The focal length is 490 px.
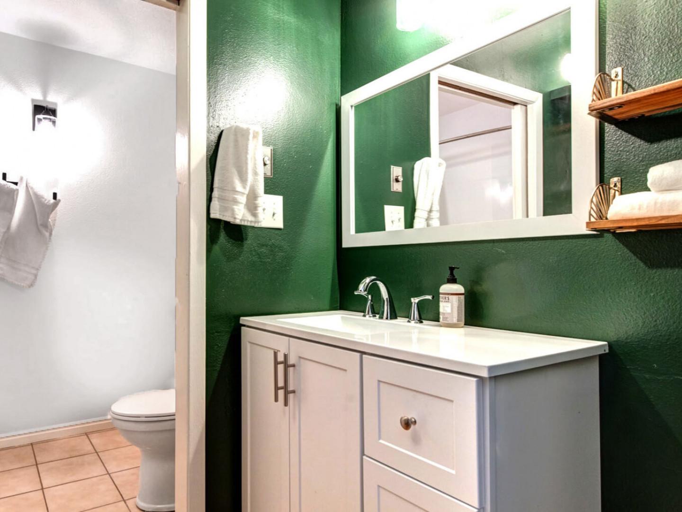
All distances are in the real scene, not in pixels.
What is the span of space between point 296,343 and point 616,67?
1.11m

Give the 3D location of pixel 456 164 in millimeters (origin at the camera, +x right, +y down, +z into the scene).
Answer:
(374, -295, 1590)

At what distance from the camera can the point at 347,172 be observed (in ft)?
6.65

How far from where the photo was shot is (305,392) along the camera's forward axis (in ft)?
4.67

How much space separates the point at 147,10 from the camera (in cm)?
260

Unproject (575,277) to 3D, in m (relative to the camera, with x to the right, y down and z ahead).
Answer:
(0.60, 0.05, 1.26)

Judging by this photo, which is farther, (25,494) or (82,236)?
(82,236)

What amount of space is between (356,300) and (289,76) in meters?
0.94

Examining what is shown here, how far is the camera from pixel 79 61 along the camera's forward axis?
10.0 feet

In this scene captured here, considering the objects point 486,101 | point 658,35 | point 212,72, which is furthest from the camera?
point 212,72

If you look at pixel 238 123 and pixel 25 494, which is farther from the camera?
pixel 25 494

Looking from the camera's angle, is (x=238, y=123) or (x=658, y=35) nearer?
(x=658, y=35)

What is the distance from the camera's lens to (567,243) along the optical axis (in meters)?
1.28

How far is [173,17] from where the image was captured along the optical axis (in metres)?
2.69

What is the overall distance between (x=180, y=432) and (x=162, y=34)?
228cm

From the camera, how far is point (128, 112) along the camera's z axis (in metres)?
3.19

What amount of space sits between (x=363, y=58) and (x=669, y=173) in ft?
4.31

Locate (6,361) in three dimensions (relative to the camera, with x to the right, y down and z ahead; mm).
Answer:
(-1912, 606, 2794)

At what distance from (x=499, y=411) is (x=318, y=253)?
1192 millimetres

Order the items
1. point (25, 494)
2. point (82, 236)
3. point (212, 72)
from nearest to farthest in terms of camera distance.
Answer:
point (212, 72) → point (25, 494) → point (82, 236)

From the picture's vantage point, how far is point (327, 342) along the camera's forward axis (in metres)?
1.33

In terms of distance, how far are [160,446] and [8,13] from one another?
7.81ft

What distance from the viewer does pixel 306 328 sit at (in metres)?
1.45
